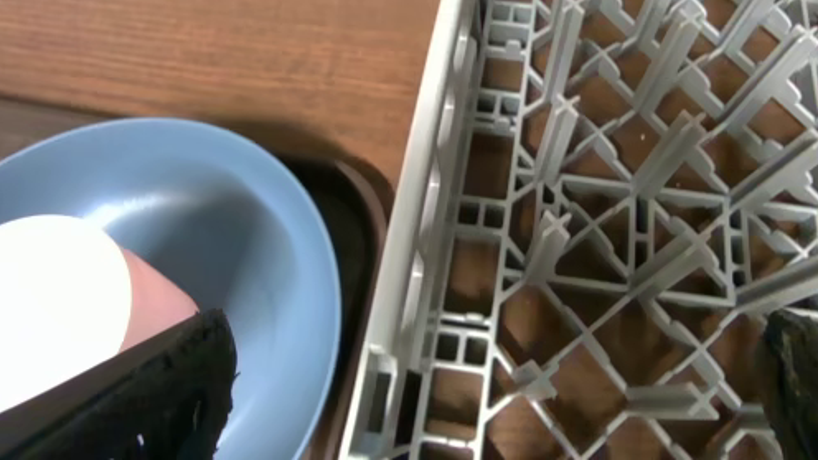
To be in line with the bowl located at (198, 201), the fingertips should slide 0.155 m to the left.
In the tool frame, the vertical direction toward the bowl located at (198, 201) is down.
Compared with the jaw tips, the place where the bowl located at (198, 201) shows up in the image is higher.
